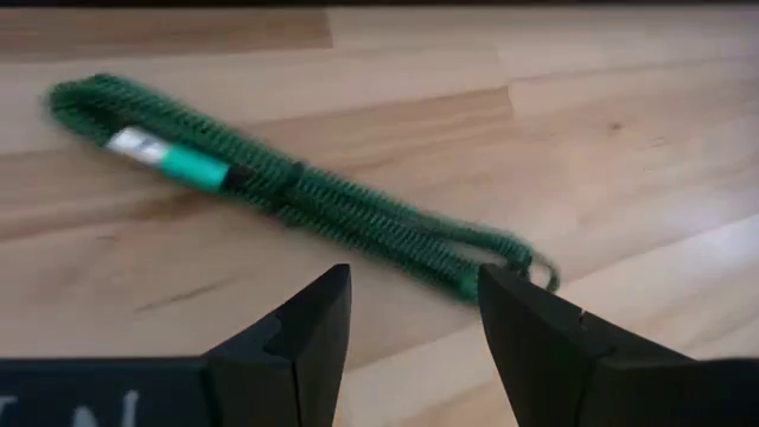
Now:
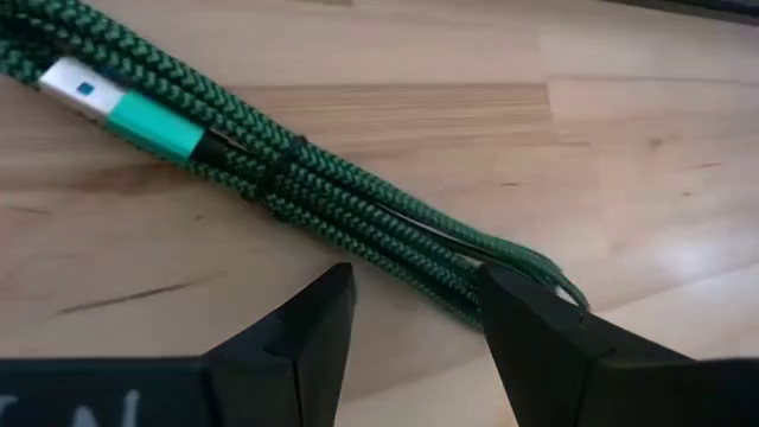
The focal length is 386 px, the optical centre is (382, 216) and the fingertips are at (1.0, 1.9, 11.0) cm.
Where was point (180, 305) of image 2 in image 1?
[219, 300]
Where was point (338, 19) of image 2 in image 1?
[326, 60]
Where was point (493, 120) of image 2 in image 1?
[465, 124]
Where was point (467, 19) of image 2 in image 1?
[432, 43]
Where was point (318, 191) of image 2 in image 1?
[320, 202]
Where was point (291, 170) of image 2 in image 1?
[296, 187]
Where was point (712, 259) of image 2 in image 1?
[676, 224]
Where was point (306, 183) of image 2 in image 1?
[310, 196]
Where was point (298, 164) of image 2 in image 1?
[301, 182]
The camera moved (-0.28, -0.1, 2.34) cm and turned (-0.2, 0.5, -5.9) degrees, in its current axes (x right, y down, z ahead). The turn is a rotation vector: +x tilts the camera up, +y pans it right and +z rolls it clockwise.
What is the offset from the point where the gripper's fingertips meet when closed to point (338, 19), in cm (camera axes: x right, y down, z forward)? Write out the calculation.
In image 1: (326, 60)
Lens distortion: small
Corrected for the turn = (326, 60) rotated by (0.2, -0.5, 5.9) degrees = (339, 53)
Shift in y = 53 - 19 = 34 px
Pixels from centre = 53 - 216 = -163 px
Depth = (focal length * move down - pixels from centre * move ahead) / shift = (386 * (-0.1) - (-163) * 2.34) / 34 = (-38.6 - (-381.42)) / 34 = 342.82 / 34 = 10.1 cm
Right of the camera = (x - centre x) * depth / focal length = (338 - 382) * 10.1 / 386 = -1.2 cm
Down from the camera = (y - centre y) * depth / focal length = (19 - 216) * 10.1 / 386 = -5.2 cm
Offset = (right, down, depth) - fingertips = (-1.2, -5.2, 10.1) - (1.0, 1.9, 11.0) = (-2.2, -7.1, -0.9) cm
Would closing now pinch that exact spot? no
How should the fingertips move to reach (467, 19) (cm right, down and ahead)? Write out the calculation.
In image 1: (432, 43)
Lens distortion: small
Corrected for the turn = (432, 43) rotated by (0.2, -0.5, 5.9) degrees = (446, 47)
Shift in y = 47 - 19 = 28 px
Pixels from centre = 47 - 216 = -169 px
Depth = (focal length * move down - pixels from centre * move ahead) / shift = (386 * (-0.1) - (-169) * 2.34) / 28 = (-38.6 - (-395.46)) / 28 = 356.86 / 28 = 12.7 cm
Right of the camera = (x - centre x) * depth / focal length = (467 - 382) * 12.7 / 386 = 2.8 cm
Down from the camera = (y - centre y) * depth / focal length = (19 - 216) * 12.7 / 386 = -6.5 cm
Offset = (right, down, depth) - fingertips = (2.8, -6.5, 12.7) - (1.0, 1.9, 11.0) = (1.8, -8.4, 1.7) cm
Would closing now pinch that exact spot? no
